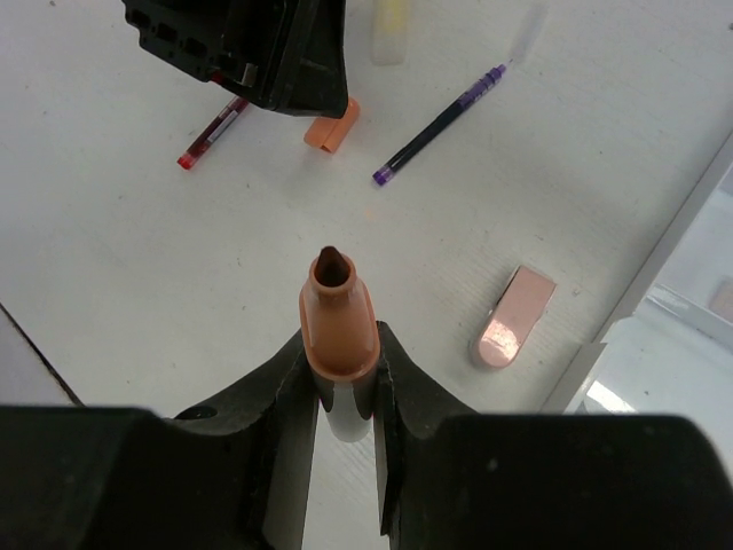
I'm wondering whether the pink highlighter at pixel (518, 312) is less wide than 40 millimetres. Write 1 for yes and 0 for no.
1
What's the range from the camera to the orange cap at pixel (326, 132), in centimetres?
~30.5 centimetres
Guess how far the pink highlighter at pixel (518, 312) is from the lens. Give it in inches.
~9.7 inches
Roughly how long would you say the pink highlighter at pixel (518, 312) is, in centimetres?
~6.2 centimetres
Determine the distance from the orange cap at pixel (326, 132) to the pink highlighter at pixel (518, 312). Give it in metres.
~0.172 metres
